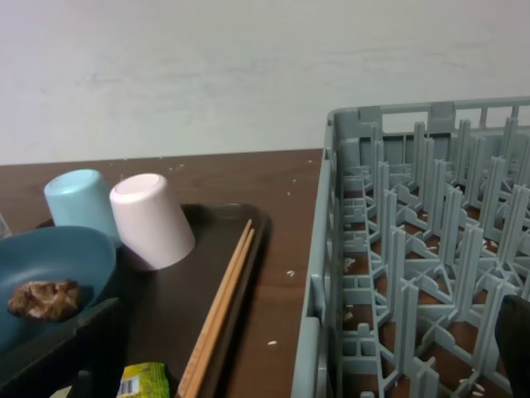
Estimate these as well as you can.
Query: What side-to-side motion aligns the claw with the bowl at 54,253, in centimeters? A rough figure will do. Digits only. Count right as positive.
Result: -27
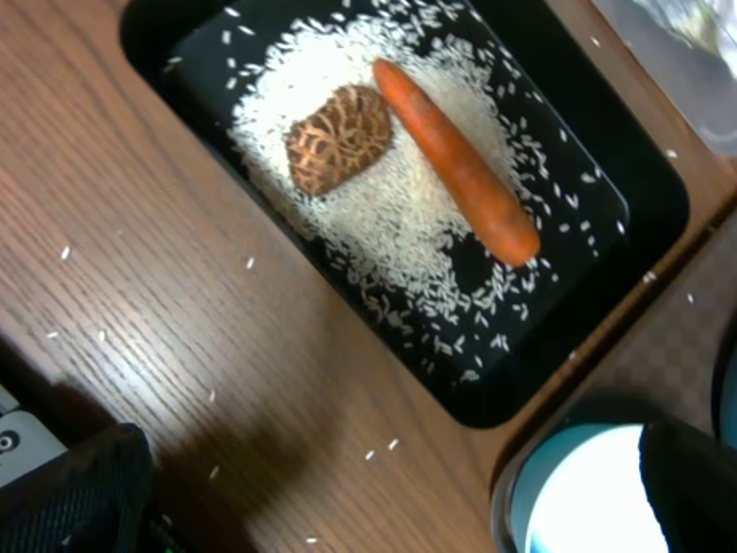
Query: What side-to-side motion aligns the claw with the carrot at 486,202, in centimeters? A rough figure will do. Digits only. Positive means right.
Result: 5
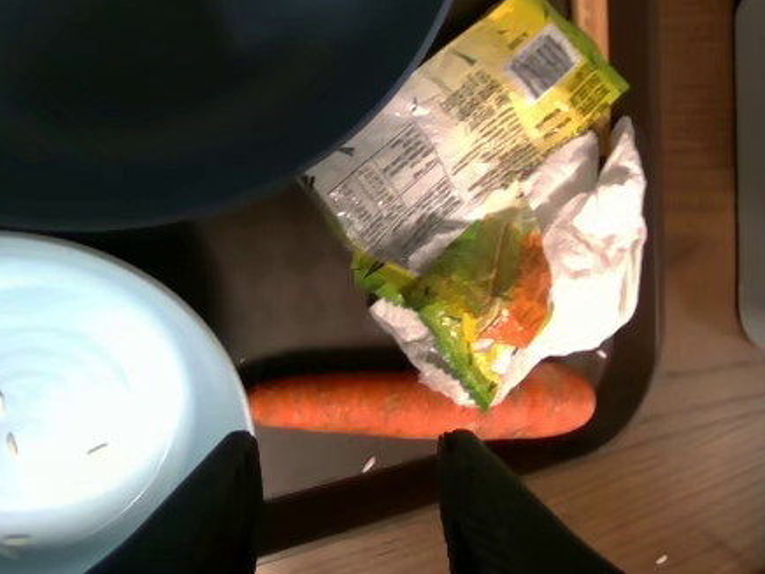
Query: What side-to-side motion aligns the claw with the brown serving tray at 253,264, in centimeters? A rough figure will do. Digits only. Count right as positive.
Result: -3
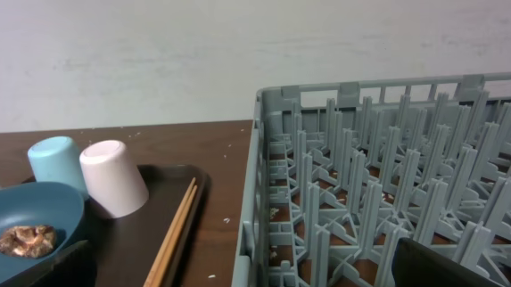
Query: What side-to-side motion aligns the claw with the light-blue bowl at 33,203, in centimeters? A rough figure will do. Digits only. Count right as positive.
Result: -28
